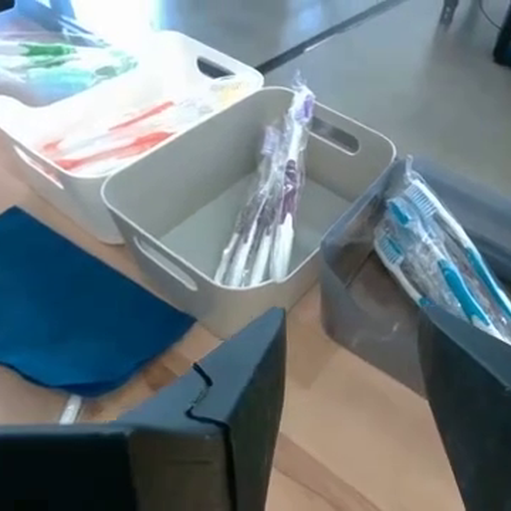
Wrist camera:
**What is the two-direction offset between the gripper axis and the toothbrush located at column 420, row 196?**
Move the gripper 7 cm right and 3 cm down.

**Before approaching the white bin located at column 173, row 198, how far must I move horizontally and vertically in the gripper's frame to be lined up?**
To line the gripper up with the white bin located at column 173, row 198 in its own frame, it should move 13 cm left and 4 cm down.

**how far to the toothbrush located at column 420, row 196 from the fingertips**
The gap is 26 cm.

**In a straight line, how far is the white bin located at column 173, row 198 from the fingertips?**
Roughly 30 cm.

